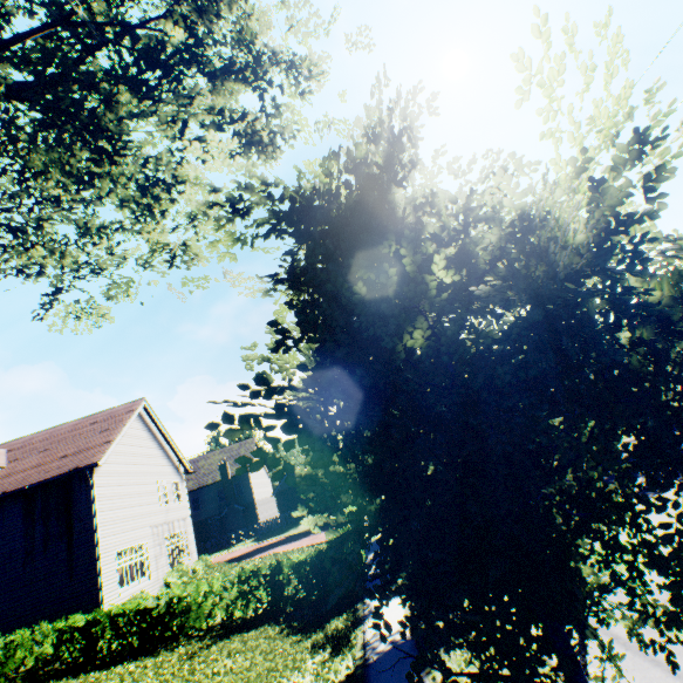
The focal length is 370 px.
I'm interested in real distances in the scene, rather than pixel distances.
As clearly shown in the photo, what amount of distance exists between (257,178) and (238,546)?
42884 mm

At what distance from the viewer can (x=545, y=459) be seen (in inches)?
99.2

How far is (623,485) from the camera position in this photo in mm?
2137

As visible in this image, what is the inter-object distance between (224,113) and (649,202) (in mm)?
6774

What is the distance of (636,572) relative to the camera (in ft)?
7.43

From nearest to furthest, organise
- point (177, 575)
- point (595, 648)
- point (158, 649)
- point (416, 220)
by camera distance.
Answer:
point (416, 220) < point (595, 648) < point (158, 649) < point (177, 575)

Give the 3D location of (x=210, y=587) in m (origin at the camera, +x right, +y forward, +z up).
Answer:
(-4.68, 14.01, -8.80)

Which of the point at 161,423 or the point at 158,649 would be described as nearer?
the point at 158,649

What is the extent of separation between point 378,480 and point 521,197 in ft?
7.80

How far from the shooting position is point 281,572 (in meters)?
14.0

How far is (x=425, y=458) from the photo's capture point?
2.39 metres

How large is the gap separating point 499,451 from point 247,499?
1857 inches

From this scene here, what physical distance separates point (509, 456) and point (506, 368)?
62 cm

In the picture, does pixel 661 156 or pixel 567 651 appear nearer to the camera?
pixel 661 156

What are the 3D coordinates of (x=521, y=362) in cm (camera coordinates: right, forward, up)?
(125, 255, -14)

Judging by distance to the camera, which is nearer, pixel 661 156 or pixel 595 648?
pixel 661 156

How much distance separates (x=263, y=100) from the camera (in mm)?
7103

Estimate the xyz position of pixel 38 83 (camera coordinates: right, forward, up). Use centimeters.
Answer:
(-331, 412, 283)

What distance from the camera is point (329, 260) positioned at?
12.6 feet

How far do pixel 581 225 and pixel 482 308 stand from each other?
1.80m

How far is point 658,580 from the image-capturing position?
7.30m

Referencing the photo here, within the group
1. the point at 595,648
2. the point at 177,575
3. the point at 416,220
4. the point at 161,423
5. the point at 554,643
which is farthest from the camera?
the point at 161,423

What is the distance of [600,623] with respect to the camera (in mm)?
3350
